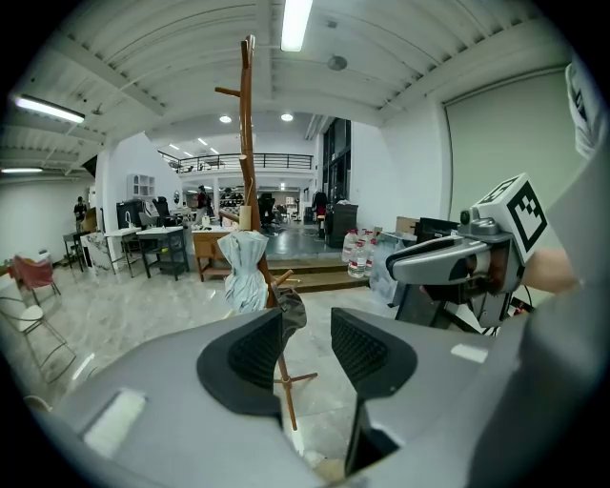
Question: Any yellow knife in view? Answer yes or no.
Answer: No

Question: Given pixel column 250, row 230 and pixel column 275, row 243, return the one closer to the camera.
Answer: pixel column 250, row 230

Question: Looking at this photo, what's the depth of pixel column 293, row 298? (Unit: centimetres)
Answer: 46.6

